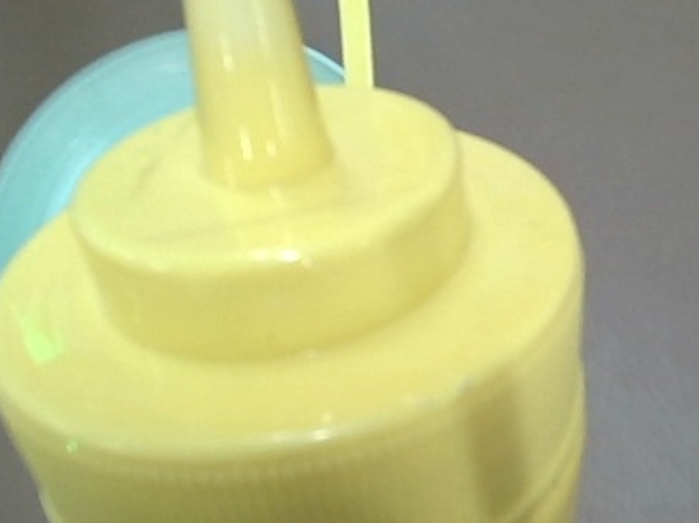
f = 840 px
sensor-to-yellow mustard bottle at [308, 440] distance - 0.064 meters
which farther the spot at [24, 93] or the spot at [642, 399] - the spot at [24, 93]
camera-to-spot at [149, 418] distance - 0.067 meters
